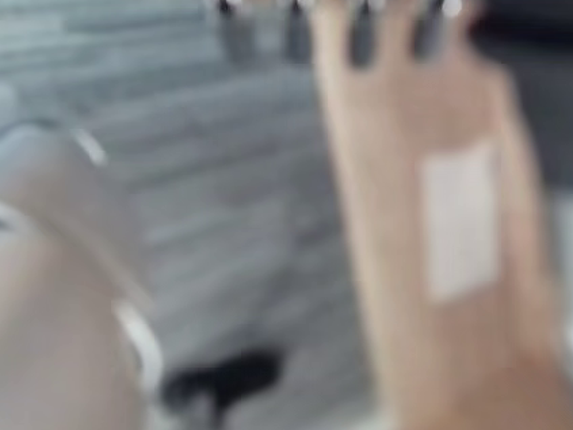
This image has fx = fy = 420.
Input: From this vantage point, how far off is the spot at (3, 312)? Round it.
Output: Roughly 22 centimetres.
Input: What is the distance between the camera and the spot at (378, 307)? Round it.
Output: I'd say 77 centimetres.
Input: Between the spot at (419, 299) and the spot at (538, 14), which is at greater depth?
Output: The spot at (419, 299).
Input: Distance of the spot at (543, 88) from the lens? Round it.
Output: Around 9 centimetres.
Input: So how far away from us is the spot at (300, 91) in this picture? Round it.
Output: 68 centimetres, roughly.
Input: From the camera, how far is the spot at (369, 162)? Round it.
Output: The spot at (369, 162) sits about 70 centimetres away.
